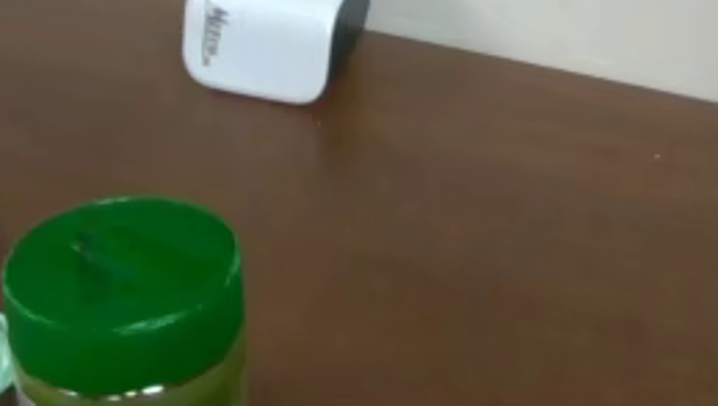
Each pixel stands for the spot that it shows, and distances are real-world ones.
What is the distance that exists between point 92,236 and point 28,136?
0.801ft

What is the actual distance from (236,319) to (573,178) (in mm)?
274

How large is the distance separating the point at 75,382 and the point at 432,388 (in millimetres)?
145

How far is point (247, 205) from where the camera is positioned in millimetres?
458

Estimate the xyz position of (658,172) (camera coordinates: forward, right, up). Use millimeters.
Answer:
(506, 176, 18)

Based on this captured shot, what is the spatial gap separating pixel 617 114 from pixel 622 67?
54 millimetres

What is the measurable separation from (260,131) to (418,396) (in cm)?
22.1

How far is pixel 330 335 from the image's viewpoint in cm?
37.9

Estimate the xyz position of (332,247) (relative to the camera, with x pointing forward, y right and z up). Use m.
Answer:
(0.432, -0.011, -0.020)

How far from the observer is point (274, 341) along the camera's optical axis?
374mm

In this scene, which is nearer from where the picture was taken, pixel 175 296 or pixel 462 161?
pixel 175 296

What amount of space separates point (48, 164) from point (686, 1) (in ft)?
1.304

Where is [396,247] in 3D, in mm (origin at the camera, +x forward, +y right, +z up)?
(434, 19, -21)

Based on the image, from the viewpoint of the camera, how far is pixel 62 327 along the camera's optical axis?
0.251 metres

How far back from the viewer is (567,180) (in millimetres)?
492

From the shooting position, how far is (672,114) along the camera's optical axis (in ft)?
1.872

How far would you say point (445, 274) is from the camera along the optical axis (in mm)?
416

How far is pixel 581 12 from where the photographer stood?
59.4 cm

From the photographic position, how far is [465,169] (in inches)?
19.62
